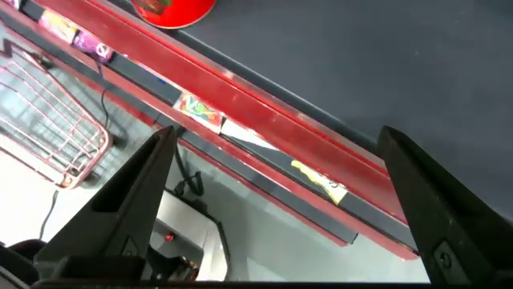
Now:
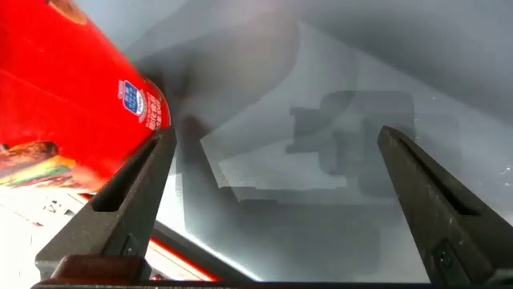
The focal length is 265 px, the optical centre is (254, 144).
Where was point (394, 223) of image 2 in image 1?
[359, 56]
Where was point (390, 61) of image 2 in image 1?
out of view
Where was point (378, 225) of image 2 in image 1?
[347, 57]
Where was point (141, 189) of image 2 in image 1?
on the gripper
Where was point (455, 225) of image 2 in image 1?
on the gripper
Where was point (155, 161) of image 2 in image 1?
on the gripper
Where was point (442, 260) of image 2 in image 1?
on the gripper
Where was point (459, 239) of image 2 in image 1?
on the gripper
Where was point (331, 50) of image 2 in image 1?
out of view
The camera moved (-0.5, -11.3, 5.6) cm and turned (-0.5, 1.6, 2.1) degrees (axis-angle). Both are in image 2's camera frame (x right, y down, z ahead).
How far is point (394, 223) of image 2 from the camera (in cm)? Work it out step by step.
Match in image 1: (359, 56)
Lens distortion: small
With the camera's turn undone = (359, 56) rotated by (0.5, -1.6, -2.1) degrees = (348, 51)
Shift in y = 51 - 223 = -172 px
Pixels from centre = 51 - 144 = -93 px
Depth = (focal length * move down - pixels from centre * move ahead) / shift = (265 * (-11.3) - (-93) * 5.6) / (-172) = (-2994.5 - (-520.8)) / (-172) = -2473.7 / (-172) = 14.4 cm
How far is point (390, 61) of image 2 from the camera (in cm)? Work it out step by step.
Match in image 1: out of view, so can't triangulate
Depth by eye: about 15.8 cm
